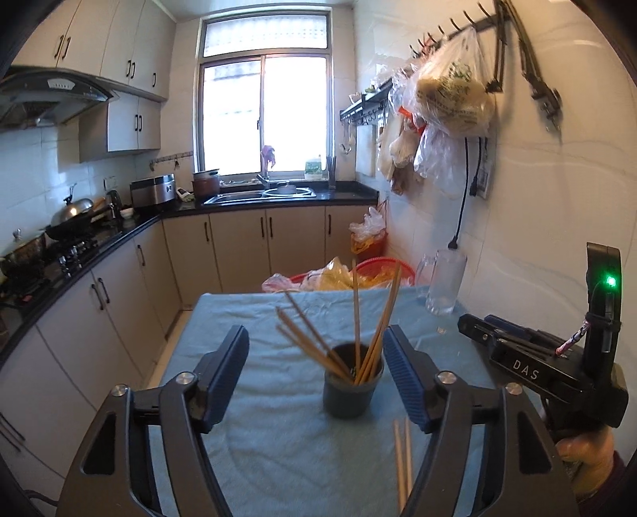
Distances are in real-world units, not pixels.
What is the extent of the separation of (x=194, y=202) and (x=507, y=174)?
1798 mm

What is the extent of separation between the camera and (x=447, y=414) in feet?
0.197

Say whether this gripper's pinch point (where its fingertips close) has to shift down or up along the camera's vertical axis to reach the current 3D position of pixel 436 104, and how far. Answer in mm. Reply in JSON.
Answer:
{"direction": "up", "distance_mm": 453}

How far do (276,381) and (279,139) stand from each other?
193.5cm

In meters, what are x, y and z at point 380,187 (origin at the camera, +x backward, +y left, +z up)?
(-1.420, -0.394, 0.480)

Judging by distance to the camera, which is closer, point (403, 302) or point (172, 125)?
point (403, 302)

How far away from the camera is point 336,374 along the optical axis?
294mm

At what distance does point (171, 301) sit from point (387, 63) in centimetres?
207.6

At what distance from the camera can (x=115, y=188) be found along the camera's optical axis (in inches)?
53.42

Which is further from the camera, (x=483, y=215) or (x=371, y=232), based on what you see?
(x=371, y=232)

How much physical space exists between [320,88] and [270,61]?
0.510 m

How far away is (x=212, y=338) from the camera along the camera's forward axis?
46.9cm

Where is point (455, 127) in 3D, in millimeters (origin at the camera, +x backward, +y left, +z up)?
(-504, -374, 372)

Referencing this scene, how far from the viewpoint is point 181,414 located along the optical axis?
0.058m

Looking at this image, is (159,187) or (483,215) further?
(159,187)

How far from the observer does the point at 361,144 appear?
62.46 inches

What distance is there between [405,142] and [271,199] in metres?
0.890

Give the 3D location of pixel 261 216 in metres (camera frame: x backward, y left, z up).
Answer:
(-1.460, 0.338, 0.296)

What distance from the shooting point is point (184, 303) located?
65.69 inches

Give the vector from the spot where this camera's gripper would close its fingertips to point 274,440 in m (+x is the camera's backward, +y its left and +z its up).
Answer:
(-0.151, 0.061, -0.216)

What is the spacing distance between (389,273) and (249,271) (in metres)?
0.959

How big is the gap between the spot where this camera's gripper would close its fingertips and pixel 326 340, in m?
0.374

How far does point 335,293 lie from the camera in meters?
0.646

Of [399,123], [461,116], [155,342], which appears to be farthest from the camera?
[155,342]

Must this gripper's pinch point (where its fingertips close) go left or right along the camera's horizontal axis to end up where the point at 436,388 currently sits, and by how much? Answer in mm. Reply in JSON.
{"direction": "right", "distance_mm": 44}

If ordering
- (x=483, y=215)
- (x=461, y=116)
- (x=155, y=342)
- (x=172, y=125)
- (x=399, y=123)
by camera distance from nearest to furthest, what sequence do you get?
(x=461, y=116), (x=483, y=215), (x=399, y=123), (x=155, y=342), (x=172, y=125)

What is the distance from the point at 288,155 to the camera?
190.8 cm
